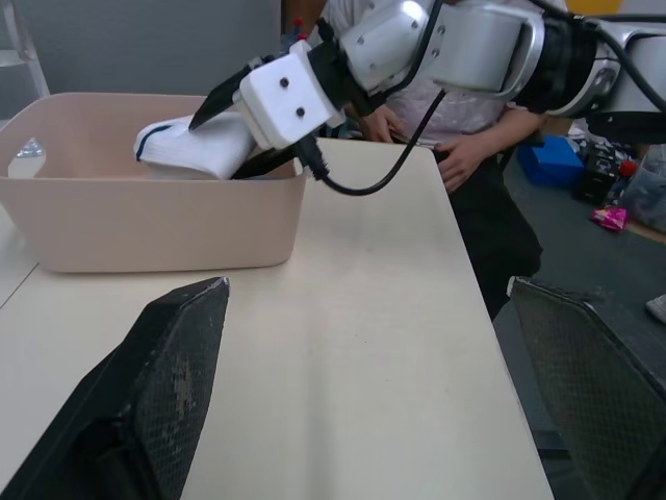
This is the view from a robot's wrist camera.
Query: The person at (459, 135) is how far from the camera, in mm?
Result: 894 millimeters.
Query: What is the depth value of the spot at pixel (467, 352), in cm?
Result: 32.6 centimeters.
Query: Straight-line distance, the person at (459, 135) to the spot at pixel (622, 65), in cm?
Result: 66.8 centimeters.
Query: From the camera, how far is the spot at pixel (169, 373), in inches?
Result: 2.5 inches.
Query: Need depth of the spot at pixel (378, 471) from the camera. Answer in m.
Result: 0.249 meters.
